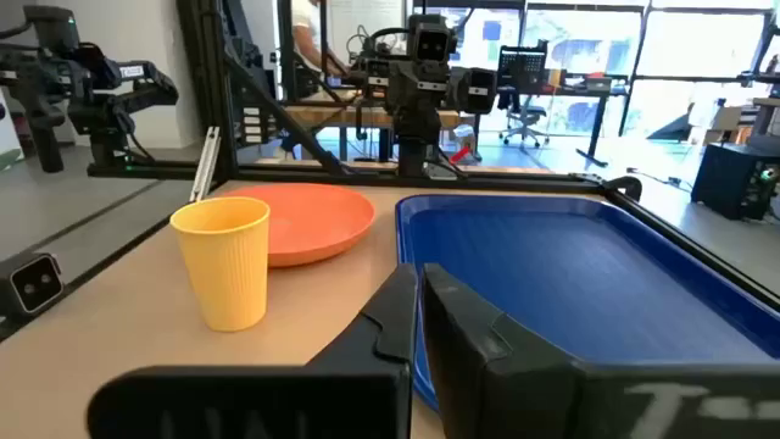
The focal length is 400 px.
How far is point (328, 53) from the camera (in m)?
2.679
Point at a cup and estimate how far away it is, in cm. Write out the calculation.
Position in the image: (226, 278)
Edge pixels: (219, 198), (219, 331)
Size in the image = 331 - 198 = 133 px
Real size ≈ 12.6 cm
Depth = focal length * real size / size in the image = 400 * 12.6 / 133 = 37.9 cm
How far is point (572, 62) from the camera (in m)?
4.372
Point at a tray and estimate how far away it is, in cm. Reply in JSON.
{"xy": [580, 272], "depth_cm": 49.1}
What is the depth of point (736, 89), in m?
4.206
